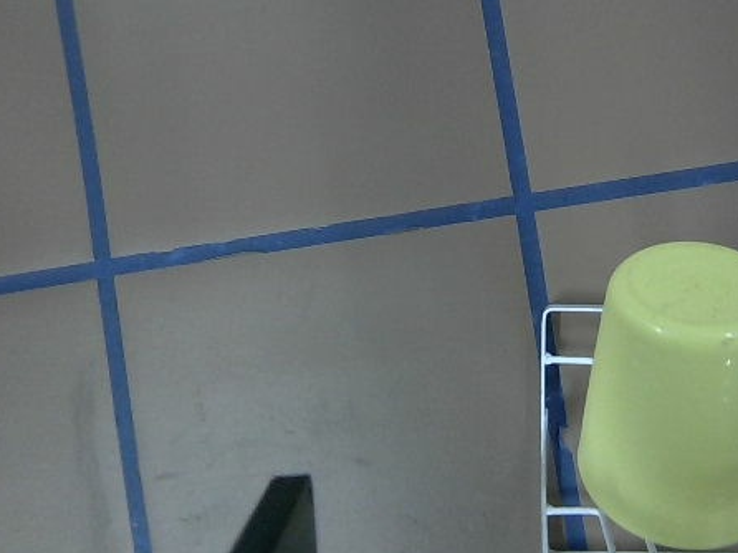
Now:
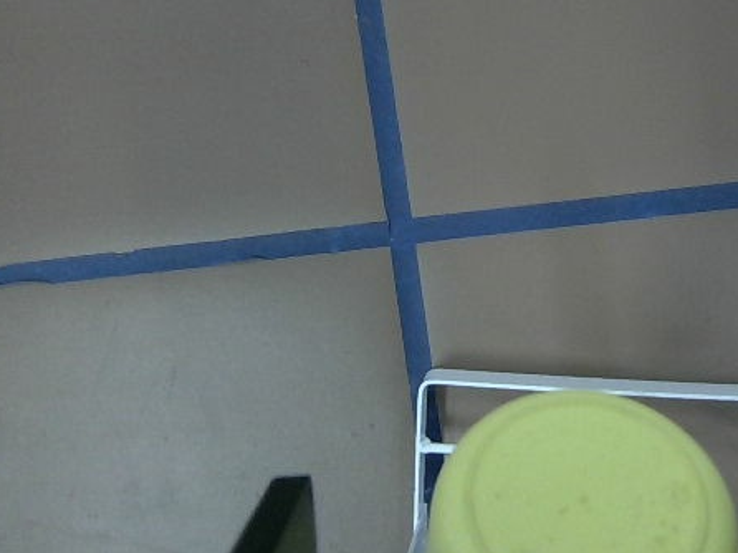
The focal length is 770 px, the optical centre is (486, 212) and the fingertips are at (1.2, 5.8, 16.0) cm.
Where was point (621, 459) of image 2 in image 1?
[716, 267]
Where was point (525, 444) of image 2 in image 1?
[659, 263]
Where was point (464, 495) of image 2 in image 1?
[627, 285]
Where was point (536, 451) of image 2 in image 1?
[666, 266]
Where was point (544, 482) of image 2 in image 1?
[673, 278]
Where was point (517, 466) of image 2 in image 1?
[656, 273]
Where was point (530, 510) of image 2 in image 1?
[667, 290]
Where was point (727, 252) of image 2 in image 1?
out of view
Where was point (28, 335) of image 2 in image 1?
[247, 292]
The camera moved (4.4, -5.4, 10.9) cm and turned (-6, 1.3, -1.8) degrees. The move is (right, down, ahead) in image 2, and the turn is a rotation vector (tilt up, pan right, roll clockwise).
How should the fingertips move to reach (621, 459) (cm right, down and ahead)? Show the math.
Match in image 1: (716, 267)
Lens distortion: small
Without the rotation = (716, 267) rotated by (6, -1.3, 1.8) degrees = (696, 193)
Parallax in y = 193 - 459 = -266 px
Pixels from centre = 193 - 212 = -19 px
Depth = (focal length · move down - pixels from centre · move ahead) / parallax = (770 · (-5.4) - (-19) · 10.9) / (-266) = (-4158 - (-207.1)) / (-266) = -3950.9 / (-266) = 14.9 cm
Right of the camera = (x - centre x) · depth / focal length = (621 - 486) · 14.9 / 770 = 2.6 cm
Down from the camera = (y - centre y) · depth / focal length = (459 - 212) · 14.9 / 770 = 4.8 cm
Offset = (right, down, depth) - fingertips = (2.6, 4.8, 14.9) - (1.2, 5.8, 16.0) = (1.4, -1.0, -1.1) cm
Would the fingertips close on that exact spot? maybe
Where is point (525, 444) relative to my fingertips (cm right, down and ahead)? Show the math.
Match in image 1: (659, 263)
Lens distortion: small
Without the rotation = (659, 263) rotated by (6, -1.3, 1.8) degrees = (640, 187)
Parallax in y = 187 - 444 = -257 px
Pixels from centre = 187 - 212 = -25 px
Depth = (focal length · move down - pixels from centre · move ahead) / parallax = (770 · (-5.4) - (-25) · 10.9) / (-257) = (-4158 - (-272.5)) / (-257) = -3885.5 / (-257) = 15.1 cm
Right of the camera = (x - centre x) · depth / focal length = (525 - 486) · 15.1 / 770 = 0.8 cm
Down from the camera = (y - centre y) · depth / focal length = (444 - 212) · 15.1 / 770 = 4.5 cm
Offset = (right, down, depth) - fingertips = (0.8, 4.5, 15.1) - (1.2, 5.8, 16.0) = (-0.4, -1.3, -0.9) cm
Would the fingertips close on that exact spot? maybe
